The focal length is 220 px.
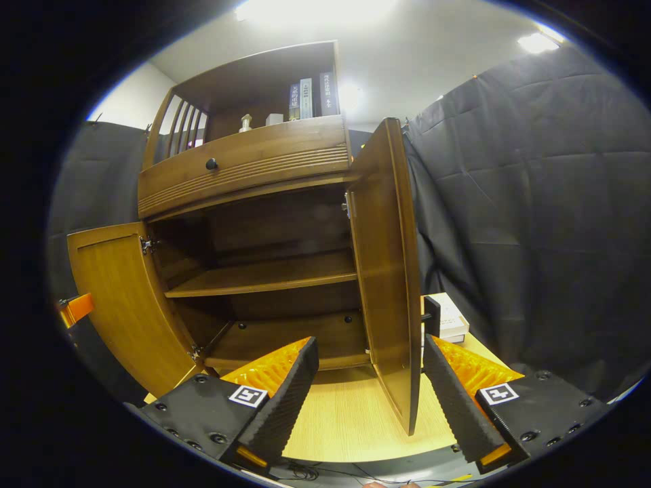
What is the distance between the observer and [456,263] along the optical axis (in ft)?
3.39

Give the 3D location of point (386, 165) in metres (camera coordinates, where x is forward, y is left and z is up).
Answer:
(0.146, -0.042, 0.067)

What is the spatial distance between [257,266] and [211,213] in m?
0.30

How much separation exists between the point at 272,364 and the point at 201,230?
0.71 m

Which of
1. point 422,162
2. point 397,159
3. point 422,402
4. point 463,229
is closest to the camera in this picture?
point 397,159

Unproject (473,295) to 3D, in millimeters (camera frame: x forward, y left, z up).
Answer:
(920, -770, -316)

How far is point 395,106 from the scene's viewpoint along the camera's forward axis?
1.43 meters

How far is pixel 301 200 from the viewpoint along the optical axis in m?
0.70

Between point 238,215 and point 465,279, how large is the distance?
3.722 feet

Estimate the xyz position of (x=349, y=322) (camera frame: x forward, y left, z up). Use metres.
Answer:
(0.703, -0.075, -0.310)

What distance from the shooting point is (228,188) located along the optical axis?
1.230ft

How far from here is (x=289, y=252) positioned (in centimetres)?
73.1

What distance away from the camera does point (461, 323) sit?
0.51 meters

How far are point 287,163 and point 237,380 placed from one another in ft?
1.24

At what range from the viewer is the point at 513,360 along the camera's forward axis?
59.5cm

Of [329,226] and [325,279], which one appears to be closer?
[325,279]

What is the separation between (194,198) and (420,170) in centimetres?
133.3

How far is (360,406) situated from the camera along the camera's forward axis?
0.41 m

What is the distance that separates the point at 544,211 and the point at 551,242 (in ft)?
0.44

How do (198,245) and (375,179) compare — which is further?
(198,245)

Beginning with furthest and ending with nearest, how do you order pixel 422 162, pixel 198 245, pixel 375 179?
pixel 422 162 > pixel 198 245 > pixel 375 179

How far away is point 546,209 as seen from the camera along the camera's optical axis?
450mm

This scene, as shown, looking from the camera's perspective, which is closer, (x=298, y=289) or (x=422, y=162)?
(x=298, y=289)
